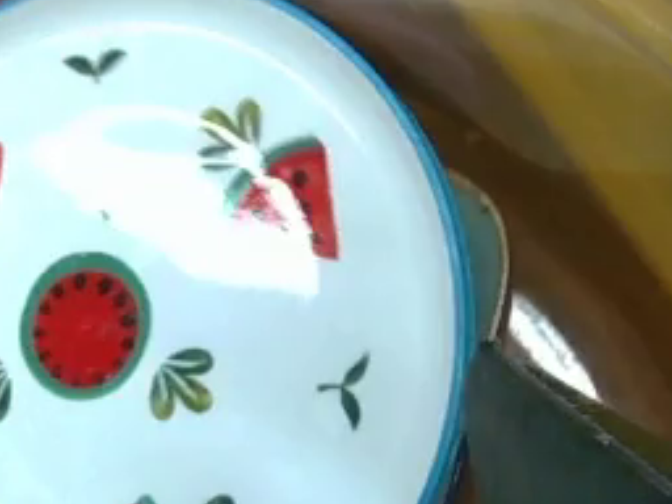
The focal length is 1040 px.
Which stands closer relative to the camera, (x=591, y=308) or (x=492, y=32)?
(x=492, y=32)

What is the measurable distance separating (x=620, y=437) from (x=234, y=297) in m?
0.177

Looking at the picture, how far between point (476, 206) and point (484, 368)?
0.175 meters

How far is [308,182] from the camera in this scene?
0.278 m

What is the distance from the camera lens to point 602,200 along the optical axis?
0.277 m

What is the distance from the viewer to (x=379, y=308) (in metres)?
0.266

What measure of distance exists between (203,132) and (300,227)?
0.132ft

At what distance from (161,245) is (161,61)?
54 mm

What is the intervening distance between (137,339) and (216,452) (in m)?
0.039

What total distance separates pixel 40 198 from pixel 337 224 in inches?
3.59

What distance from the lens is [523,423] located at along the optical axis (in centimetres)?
12.2

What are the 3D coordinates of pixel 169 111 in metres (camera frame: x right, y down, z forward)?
(-0.048, -0.040, 0.293)

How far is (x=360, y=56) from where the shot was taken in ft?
0.887

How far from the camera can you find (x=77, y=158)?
0.298 metres

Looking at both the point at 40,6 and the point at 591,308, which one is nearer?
the point at 40,6

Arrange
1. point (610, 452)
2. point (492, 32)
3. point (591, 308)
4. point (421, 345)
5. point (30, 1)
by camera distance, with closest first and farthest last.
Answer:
point (610, 452) → point (492, 32) → point (421, 345) → point (30, 1) → point (591, 308)

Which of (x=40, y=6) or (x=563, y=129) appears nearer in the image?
(x=563, y=129)

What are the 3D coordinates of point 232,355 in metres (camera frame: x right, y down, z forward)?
(-0.028, 0.028, 0.275)

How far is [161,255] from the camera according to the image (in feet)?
0.938

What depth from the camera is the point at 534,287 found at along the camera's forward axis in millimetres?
333

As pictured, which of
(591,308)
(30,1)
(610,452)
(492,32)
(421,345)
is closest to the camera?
(610,452)

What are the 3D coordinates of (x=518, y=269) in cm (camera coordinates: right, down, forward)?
(5.6, 0.5, 33.4)

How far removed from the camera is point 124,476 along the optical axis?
0.275 metres
